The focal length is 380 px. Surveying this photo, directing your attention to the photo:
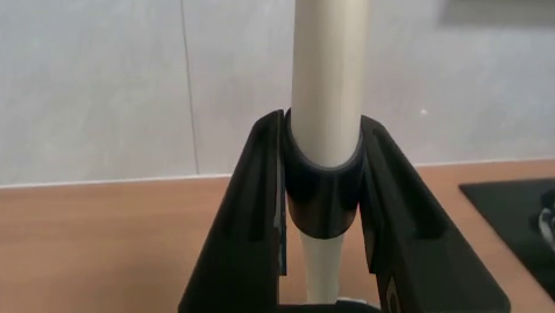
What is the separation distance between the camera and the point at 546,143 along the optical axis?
0.88 meters

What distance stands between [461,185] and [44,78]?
78.4cm

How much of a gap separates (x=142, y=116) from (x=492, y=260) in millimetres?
637

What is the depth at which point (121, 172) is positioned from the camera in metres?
0.73

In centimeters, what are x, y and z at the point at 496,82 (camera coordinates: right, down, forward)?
(45.7, -15.5, 76.7)

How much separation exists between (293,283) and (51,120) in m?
0.50

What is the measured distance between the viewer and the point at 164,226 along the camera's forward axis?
0.61 meters

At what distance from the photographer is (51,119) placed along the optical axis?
656mm

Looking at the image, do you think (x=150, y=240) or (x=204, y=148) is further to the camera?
(x=204, y=148)

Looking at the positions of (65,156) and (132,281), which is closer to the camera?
(132,281)

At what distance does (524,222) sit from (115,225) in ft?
2.31

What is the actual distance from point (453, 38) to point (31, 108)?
75.6cm

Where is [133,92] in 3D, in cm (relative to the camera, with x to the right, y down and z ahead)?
(-24.7, -11.0, 65.2)

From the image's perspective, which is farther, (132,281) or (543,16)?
(543,16)

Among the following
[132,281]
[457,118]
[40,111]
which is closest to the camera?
[132,281]

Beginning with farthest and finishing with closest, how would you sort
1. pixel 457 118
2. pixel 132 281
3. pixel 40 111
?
pixel 457 118
pixel 40 111
pixel 132 281

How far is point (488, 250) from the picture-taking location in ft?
2.01

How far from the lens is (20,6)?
0.55 m

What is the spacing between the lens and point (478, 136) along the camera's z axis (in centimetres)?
83.3

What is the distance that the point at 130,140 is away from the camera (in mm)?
704

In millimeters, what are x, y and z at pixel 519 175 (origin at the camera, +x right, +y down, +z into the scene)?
(537, 42, 819)

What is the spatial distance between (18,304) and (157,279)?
16.5cm

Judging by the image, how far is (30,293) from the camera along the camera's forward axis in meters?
0.49
